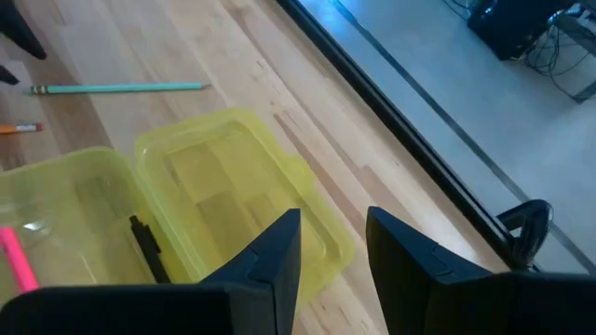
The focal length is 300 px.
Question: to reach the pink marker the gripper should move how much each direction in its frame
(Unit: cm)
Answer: 24.9 left, 8.5 down, 11.0 forward

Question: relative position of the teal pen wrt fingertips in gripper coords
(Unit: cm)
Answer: 29.2 left, 2.1 up, 23.1 forward

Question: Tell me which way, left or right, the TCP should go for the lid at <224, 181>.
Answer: left

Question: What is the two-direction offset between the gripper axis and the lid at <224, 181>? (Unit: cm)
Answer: 9.4 left, 7.1 down

